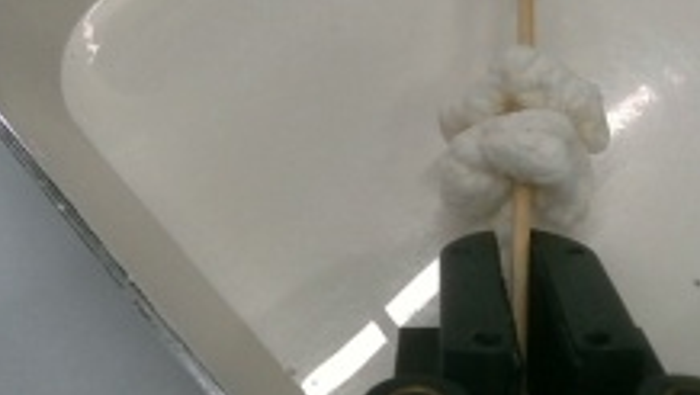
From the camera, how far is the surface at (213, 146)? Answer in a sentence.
Measured from the camera, the surface at (213, 146) is 13.0 centimeters away.
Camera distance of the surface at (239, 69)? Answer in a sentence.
Relative to the camera, the surface at (239, 69) sits at a depth of 13.6 centimeters.
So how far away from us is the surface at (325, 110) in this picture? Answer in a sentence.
The estimated depth of the surface at (325, 110) from the camera is 13.1 centimeters.
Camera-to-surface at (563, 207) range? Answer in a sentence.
The camera's distance to the surface at (563, 207) comes out to 9.4 centimeters.
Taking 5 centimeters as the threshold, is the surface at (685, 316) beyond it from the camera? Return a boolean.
True
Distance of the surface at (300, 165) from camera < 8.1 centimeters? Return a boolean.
False
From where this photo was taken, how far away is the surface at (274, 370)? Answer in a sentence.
The range from the camera to the surface at (274, 370) is 11.2 centimeters.
